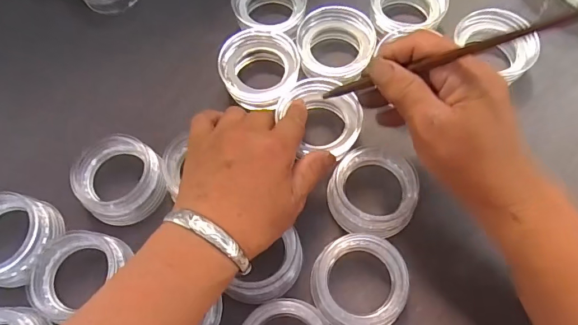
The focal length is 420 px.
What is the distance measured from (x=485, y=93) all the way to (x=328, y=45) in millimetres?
199

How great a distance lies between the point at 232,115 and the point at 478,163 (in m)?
0.171

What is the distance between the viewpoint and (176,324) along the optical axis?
0.221m

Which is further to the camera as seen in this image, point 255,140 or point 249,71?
point 249,71

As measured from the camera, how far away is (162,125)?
0.362 metres

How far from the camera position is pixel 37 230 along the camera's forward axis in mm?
307

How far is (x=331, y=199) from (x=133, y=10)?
28.7 centimetres

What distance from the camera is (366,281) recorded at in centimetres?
30.9

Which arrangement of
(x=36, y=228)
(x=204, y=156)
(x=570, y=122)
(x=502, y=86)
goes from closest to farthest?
(x=502, y=86) → (x=204, y=156) → (x=36, y=228) → (x=570, y=122)

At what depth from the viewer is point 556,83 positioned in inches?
14.70

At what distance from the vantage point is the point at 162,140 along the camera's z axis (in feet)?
1.151

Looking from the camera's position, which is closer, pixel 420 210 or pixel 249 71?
pixel 420 210

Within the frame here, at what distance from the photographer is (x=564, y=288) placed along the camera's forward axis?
226mm

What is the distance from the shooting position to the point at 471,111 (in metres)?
0.233

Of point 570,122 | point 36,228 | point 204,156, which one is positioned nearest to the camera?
point 204,156

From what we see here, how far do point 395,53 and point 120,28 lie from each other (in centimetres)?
29.2

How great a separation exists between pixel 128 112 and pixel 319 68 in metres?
0.173

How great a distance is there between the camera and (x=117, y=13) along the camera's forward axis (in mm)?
430

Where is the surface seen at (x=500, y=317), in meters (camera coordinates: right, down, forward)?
(0.147, 0.108, 0.293)

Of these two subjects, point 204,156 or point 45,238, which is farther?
point 45,238

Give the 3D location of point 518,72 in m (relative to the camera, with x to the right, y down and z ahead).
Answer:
(0.195, -0.077, 0.358)

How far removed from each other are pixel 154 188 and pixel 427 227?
213mm

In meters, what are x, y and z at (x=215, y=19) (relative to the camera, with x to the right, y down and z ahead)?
(-0.073, -0.141, 0.417)
